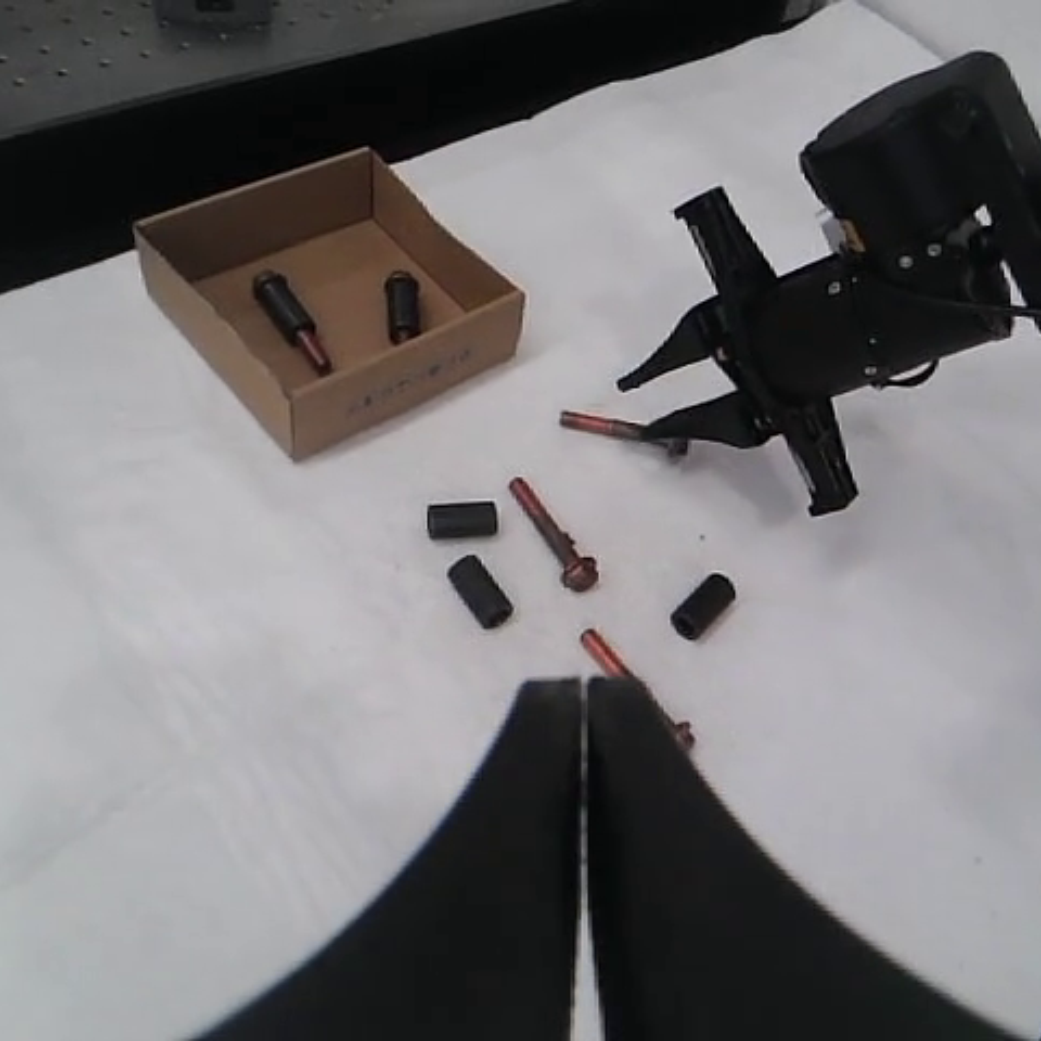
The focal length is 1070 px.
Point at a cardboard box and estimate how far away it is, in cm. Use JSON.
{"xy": [337, 226], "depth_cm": 64.1}
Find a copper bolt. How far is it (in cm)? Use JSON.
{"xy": [593, 640], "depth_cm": 50.0}
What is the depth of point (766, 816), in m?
0.468
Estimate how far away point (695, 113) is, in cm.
78.9
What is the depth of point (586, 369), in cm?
61.4
